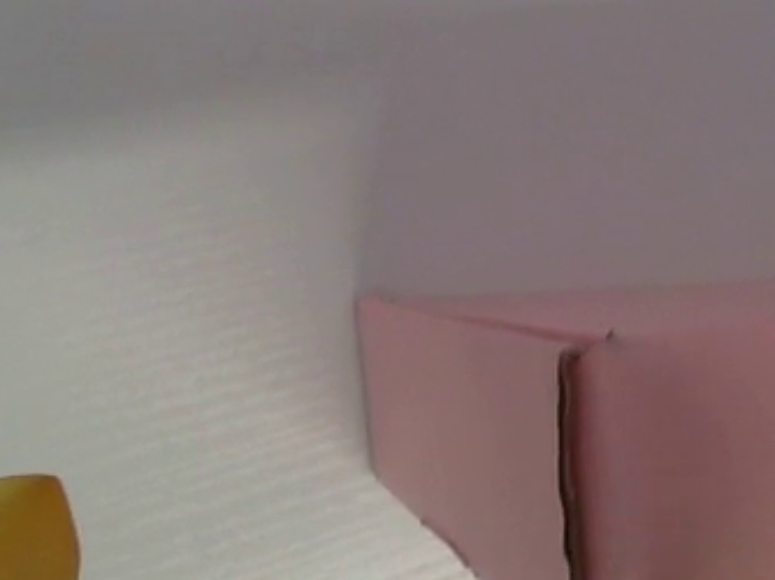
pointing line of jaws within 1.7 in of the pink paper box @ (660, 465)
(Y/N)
Y.
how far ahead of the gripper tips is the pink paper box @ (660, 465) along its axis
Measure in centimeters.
Counting only the direction the gripper points, the pink paper box @ (660, 465) is ahead of the jaw tips by 1.5 cm.
